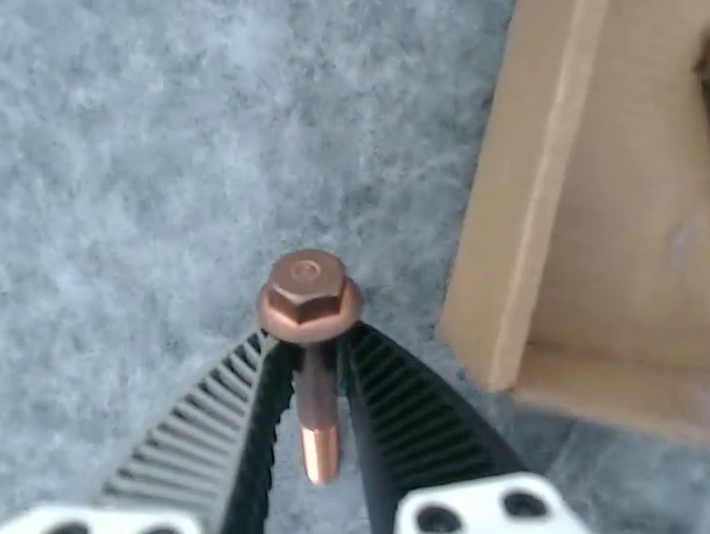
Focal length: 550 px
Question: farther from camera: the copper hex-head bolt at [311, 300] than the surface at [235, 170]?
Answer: No.

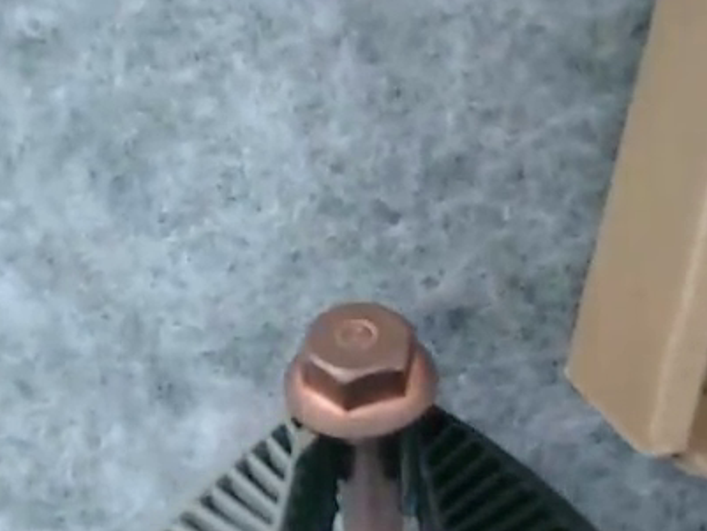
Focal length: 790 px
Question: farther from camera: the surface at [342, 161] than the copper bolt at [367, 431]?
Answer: Yes.

